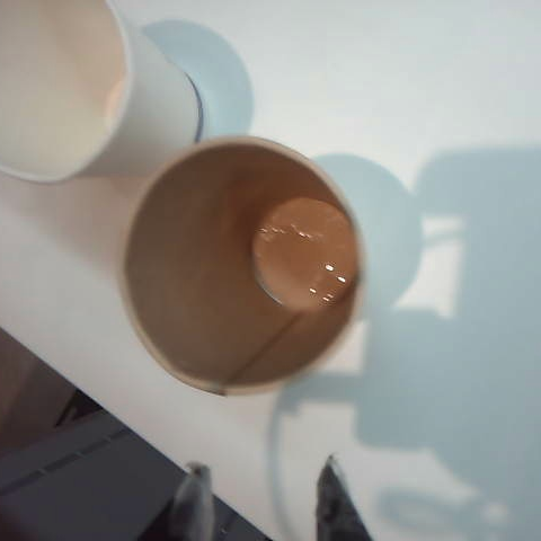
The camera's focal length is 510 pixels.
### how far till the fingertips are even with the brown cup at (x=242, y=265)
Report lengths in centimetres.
Roughly 13 cm.

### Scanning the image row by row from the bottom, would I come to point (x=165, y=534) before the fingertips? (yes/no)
Yes.

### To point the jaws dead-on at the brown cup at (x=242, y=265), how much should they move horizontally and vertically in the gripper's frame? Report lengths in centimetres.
Left 3 cm / down 4 cm.

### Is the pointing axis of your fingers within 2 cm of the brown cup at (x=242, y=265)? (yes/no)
No.

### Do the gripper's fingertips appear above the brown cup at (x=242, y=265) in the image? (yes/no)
No.

